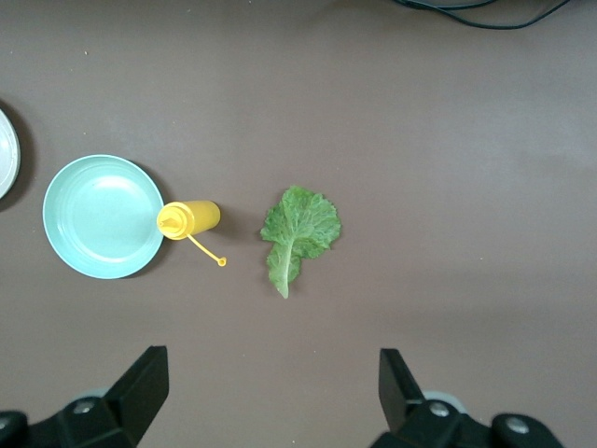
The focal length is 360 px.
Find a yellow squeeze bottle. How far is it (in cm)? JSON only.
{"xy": [181, 219], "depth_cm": 44.0}
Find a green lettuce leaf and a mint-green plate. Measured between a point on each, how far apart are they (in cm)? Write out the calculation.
Green lettuce leaf: pixel (301, 226), depth ~ 57.1 cm
Mint-green plate: pixel (103, 203), depth ~ 58.7 cm
Offset in the image plane ~ 32.7 cm
Depth offset = 58.7 - 57.1 = 1.6 cm
Distance = sqrt(offset in the image plane**2 + depth offset**2) = sqrt(32.7**2 + 1.6**2) = 32.7 cm
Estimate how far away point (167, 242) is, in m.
0.60
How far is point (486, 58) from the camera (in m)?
0.56
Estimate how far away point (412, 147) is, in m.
0.57
